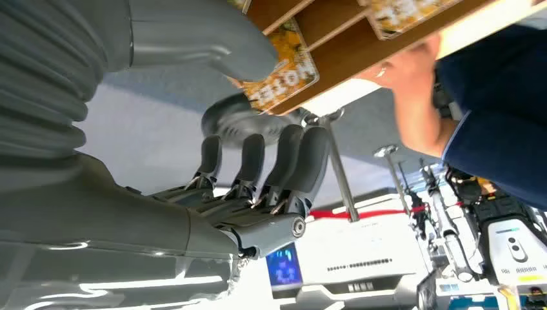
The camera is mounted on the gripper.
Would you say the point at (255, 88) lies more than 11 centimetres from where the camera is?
Yep

